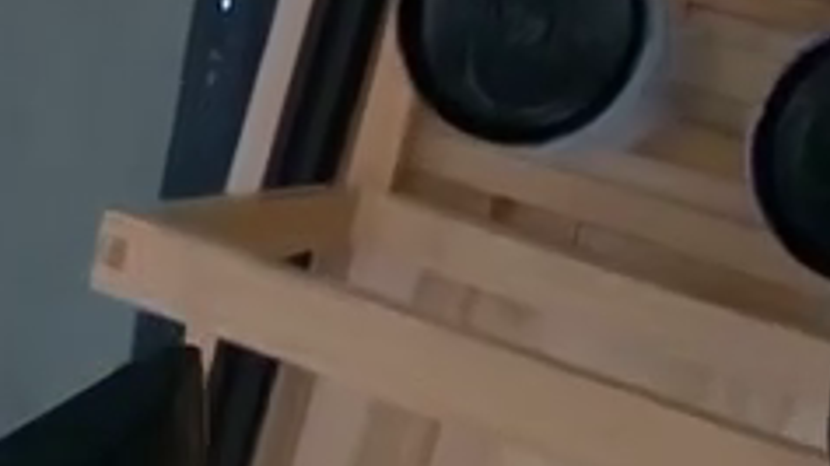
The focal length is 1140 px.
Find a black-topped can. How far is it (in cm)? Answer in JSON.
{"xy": [534, 15], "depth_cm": 23.8}
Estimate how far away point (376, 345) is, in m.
0.241
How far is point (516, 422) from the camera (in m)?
0.233
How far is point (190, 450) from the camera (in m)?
0.100
